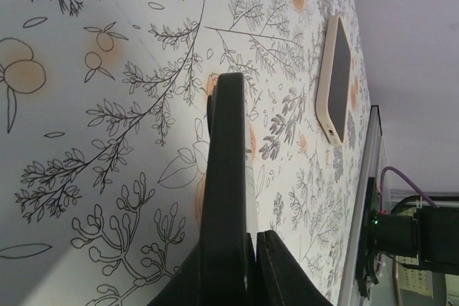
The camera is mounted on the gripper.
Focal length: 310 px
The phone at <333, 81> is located 27.0 centimeters from the end effector's fingertips.
